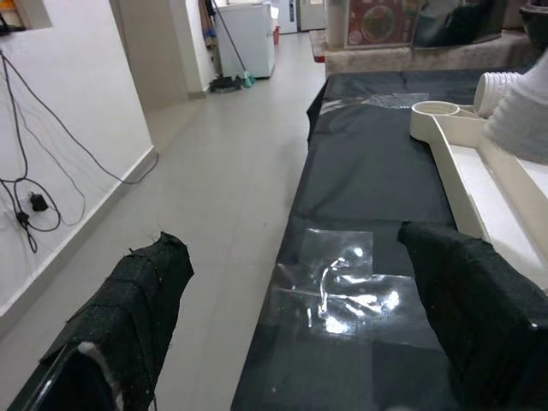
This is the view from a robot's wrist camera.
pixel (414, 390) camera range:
0.184 m
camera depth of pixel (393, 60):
1.006 m
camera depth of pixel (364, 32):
1.009 m
